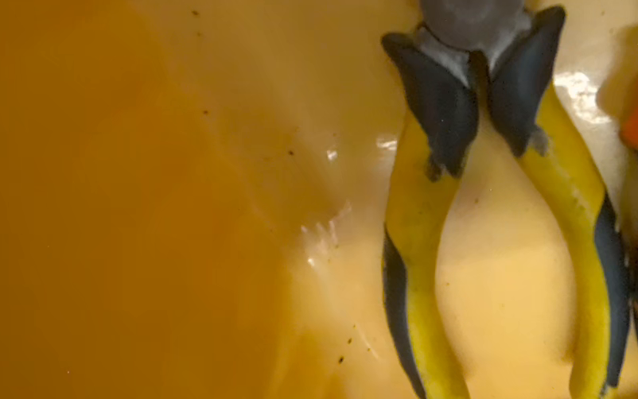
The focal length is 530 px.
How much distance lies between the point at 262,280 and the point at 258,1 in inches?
2.17

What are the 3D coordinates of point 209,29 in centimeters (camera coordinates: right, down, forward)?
(-2.0, -3.2, 11.3)

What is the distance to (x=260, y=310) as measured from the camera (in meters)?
0.12

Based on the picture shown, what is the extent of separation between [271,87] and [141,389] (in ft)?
0.19

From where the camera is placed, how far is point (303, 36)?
0.11 m

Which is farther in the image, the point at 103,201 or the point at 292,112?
the point at 292,112

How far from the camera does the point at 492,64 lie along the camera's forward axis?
0.306 feet

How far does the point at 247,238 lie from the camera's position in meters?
0.12

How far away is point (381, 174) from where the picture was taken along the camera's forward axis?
12.2cm

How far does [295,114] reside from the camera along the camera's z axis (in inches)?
4.69

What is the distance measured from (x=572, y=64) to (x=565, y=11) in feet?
0.05

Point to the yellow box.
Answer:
(33, 29)

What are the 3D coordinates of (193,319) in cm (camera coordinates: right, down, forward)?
(-2.1, 2.0, 10.8)

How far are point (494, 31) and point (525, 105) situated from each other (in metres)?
0.01

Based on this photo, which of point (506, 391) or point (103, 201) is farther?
point (506, 391)

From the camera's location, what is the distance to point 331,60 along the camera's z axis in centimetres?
11.2

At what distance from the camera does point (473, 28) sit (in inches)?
3.54

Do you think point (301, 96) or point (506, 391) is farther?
point (506, 391)
